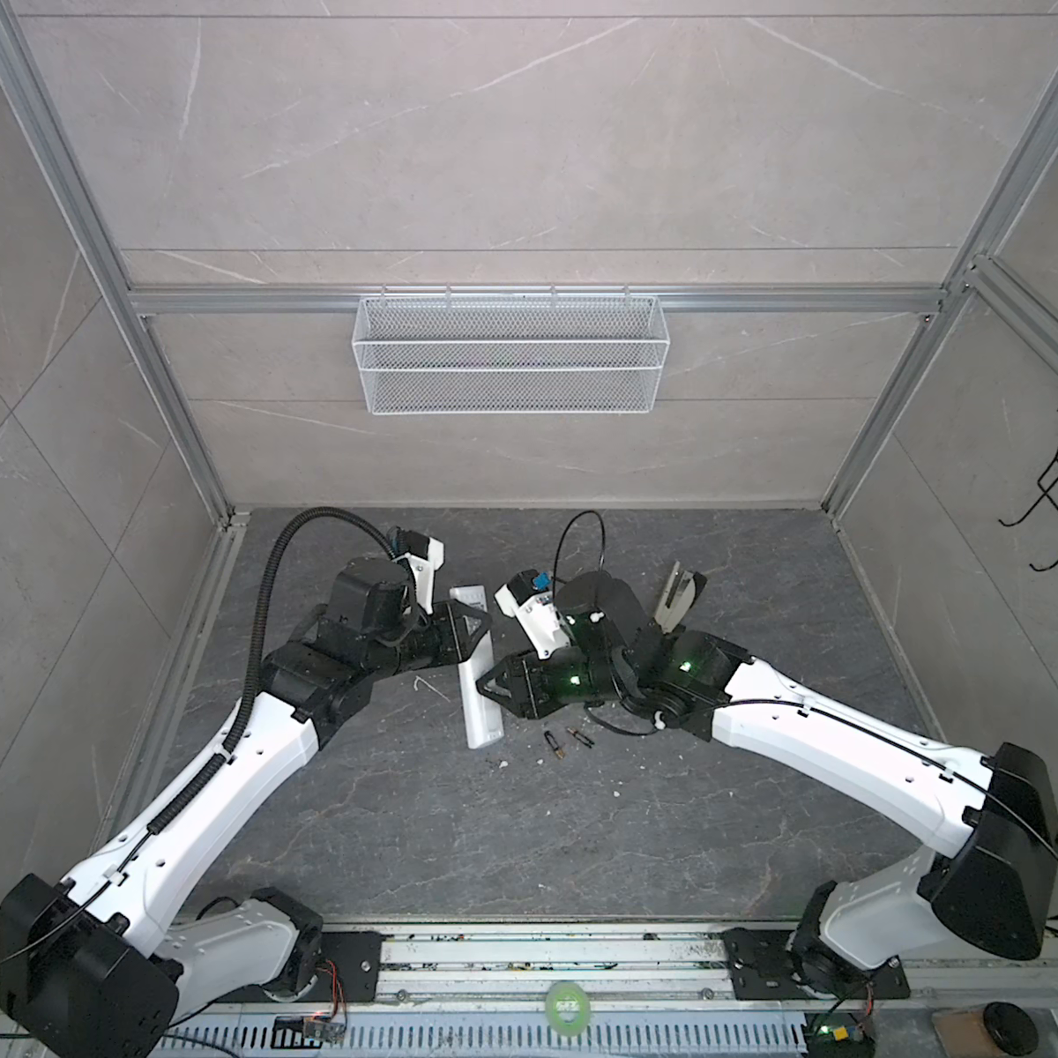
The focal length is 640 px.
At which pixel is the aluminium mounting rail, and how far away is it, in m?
(475, 972), 0.760 m
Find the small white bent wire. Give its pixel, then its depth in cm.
(418, 678), 99.9 cm
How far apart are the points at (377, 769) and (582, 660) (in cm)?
42.7
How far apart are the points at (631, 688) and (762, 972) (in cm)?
44.7
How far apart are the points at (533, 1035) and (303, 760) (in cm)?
45.7
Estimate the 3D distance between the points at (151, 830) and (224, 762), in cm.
6.3
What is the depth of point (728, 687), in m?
0.520
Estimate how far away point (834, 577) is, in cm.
113.2
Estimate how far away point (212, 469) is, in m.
1.191
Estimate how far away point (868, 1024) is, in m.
0.723
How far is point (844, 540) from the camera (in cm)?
124.5
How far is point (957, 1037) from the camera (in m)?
0.707
